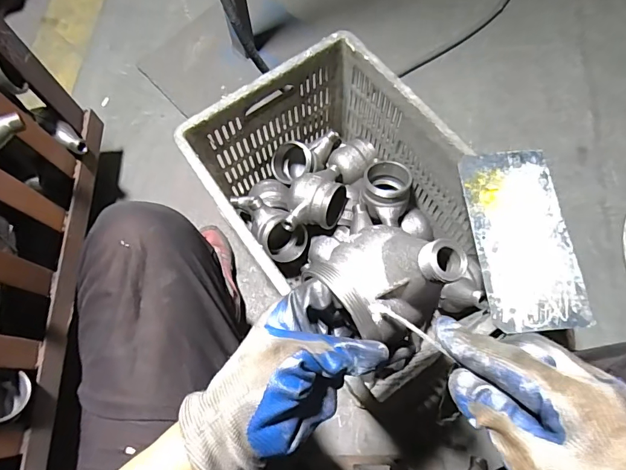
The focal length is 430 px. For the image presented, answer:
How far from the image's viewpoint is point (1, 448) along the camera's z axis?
54.5cm

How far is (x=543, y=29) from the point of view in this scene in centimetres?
97.9

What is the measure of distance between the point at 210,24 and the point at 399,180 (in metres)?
0.57

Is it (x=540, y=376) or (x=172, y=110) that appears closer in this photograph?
(x=540, y=376)

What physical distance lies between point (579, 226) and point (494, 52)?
0.43 m

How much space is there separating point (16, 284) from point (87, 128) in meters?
0.31

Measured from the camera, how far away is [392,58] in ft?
3.12

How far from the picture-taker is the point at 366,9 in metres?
1.01

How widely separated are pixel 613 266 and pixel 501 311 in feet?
1.47

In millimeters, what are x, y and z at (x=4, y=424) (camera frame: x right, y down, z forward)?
(-397, 244, 550)

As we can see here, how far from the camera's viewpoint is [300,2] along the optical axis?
1007 millimetres

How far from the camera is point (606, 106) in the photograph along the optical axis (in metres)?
0.90

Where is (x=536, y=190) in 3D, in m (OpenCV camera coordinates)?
(0.294, -0.058, 0.560)

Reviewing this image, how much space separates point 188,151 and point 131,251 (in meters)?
0.28

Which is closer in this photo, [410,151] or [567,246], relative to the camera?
[567,246]

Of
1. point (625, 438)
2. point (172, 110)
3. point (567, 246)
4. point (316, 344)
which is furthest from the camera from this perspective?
point (172, 110)

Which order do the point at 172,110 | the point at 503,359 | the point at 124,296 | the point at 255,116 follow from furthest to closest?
1. the point at 172,110
2. the point at 255,116
3. the point at 124,296
4. the point at 503,359

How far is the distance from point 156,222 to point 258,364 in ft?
0.59

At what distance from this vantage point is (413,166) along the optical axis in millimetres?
718

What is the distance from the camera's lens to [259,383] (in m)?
0.25

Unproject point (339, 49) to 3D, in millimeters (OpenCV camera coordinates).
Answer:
(41, -289, 664)

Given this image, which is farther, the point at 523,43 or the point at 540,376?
the point at 523,43

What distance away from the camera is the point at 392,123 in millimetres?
691
